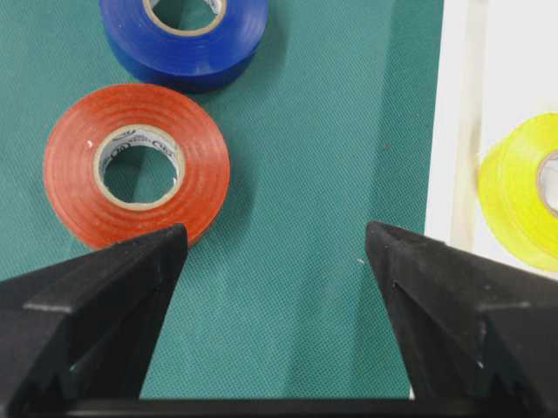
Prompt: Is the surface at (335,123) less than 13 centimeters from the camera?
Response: no

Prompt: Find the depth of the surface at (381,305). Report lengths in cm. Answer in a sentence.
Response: The estimated depth of the surface at (381,305) from the camera is 25.3 centimeters.

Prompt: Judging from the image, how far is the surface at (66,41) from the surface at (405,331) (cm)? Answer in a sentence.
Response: The Euclidean distance from the surface at (66,41) to the surface at (405,331) measures 20.7 centimeters.

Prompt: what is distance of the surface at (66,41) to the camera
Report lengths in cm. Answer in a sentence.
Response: The surface at (66,41) sits 25.6 centimeters from the camera.

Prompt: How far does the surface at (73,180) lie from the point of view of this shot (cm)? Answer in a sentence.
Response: In camera coordinates, the surface at (73,180) has a depth of 22.3 centimeters.

